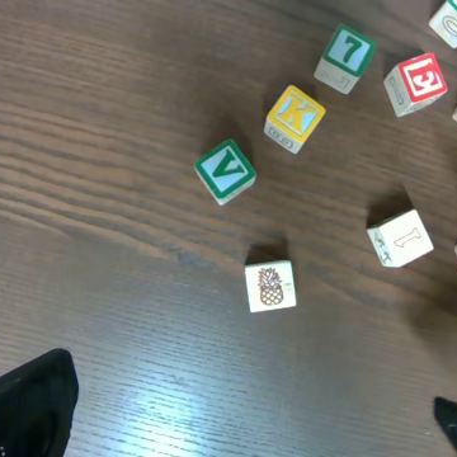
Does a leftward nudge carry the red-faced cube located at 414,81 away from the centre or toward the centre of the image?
toward the centre
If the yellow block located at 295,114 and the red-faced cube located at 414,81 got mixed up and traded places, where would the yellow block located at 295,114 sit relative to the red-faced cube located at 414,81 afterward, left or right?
right
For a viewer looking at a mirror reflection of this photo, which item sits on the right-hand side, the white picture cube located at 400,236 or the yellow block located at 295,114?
the yellow block
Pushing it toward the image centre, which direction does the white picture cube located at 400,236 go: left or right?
left
